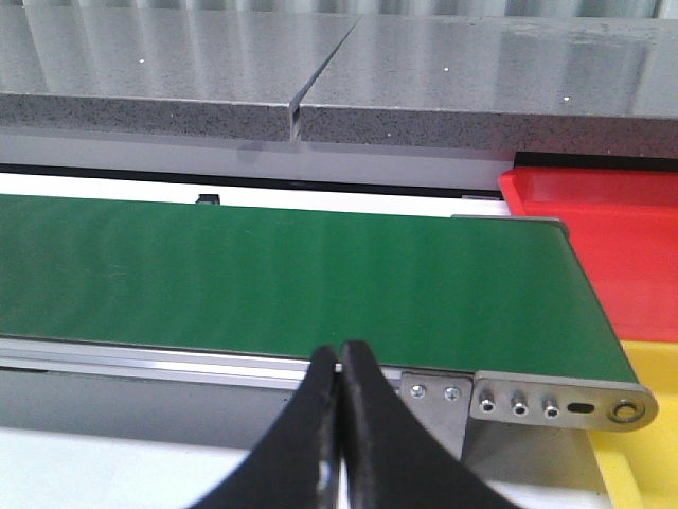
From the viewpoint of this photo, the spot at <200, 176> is 588 millimeters away.
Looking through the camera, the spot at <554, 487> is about 273 millimeters away.
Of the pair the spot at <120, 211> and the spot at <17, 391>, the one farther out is the spot at <120, 211>.
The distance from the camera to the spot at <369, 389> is 92 millimeters.
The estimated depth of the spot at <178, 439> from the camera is 296 millimeters.
